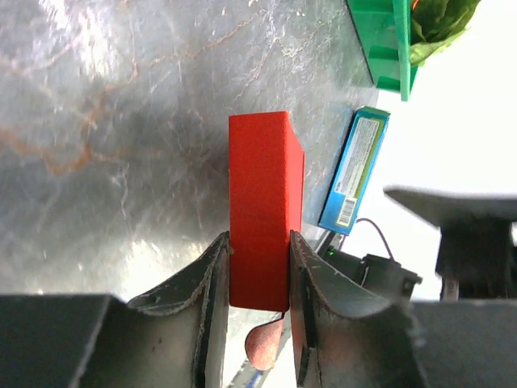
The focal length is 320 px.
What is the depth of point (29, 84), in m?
0.094
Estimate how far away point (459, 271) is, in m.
0.239
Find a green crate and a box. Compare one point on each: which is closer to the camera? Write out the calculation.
Green crate: at (381, 20), depth ≈ 31.6 cm
Box: at (365, 137), depth ≈ 47.1 cm
Comparison: 31.6 < 47.1
Answer: green crate
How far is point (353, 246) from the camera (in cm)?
87.4
